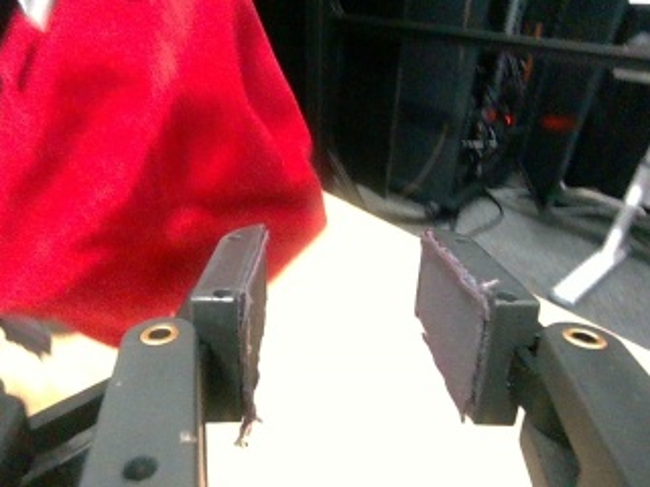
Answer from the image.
distance to the spot at column 330, row 177 minus distance to the spot at column 604, row 305 - 35.1 cm.
distance to the spot at column 338, row 274 minus distance to the spot at column 321, row 392 - 16.1 cm.
distance to the spot at column 323, row 323 minus distance to the spot at column 309, row 451 - 13.3 cm.
the spot at column 443, row 147 z-depth - 171.6 cm.
the spot at column 330, row 177 → the spot at column 443, row 147 length - 45.5 cm.
the spot at column 323, row 323 ↔ the spot at column 604, row 305 distance - 130.4 cm.
